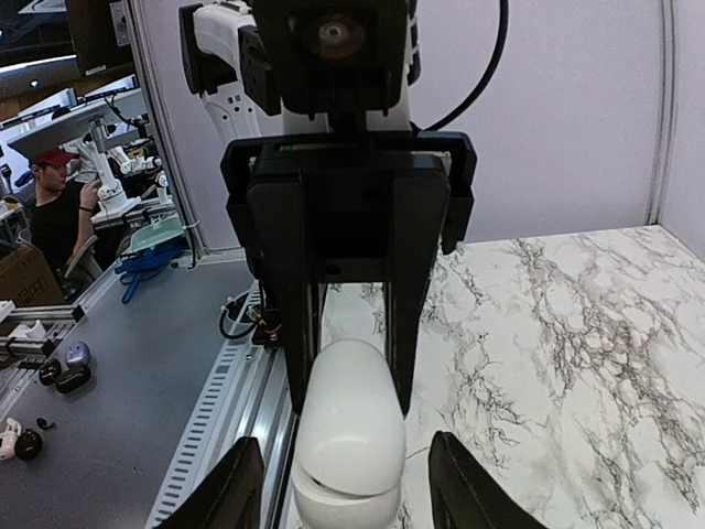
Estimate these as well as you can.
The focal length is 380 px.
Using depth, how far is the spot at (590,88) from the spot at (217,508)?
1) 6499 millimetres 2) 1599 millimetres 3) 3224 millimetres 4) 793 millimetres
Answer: 4
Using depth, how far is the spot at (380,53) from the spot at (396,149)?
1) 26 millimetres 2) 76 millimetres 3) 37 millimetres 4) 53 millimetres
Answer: 4
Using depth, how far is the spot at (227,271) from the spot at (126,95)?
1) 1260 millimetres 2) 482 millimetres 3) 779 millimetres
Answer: 2
